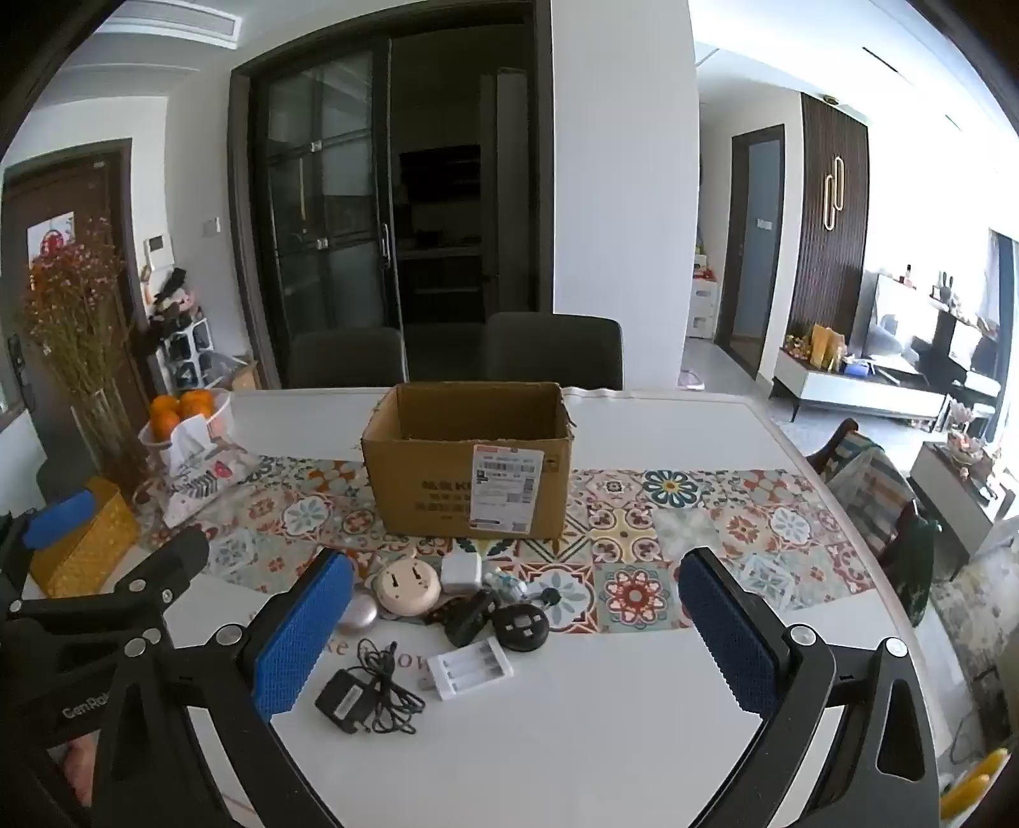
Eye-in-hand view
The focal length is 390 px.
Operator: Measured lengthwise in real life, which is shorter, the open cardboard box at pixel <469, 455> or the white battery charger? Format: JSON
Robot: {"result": "white battery charger"}
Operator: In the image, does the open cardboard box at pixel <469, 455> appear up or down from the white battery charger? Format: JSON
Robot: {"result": "up"}
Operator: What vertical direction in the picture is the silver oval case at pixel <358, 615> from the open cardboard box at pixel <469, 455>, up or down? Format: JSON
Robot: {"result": "down"}
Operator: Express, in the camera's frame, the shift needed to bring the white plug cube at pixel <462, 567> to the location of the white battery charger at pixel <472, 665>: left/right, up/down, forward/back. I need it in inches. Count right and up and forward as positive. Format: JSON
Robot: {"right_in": 0.7, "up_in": -3.2, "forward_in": -3.2}
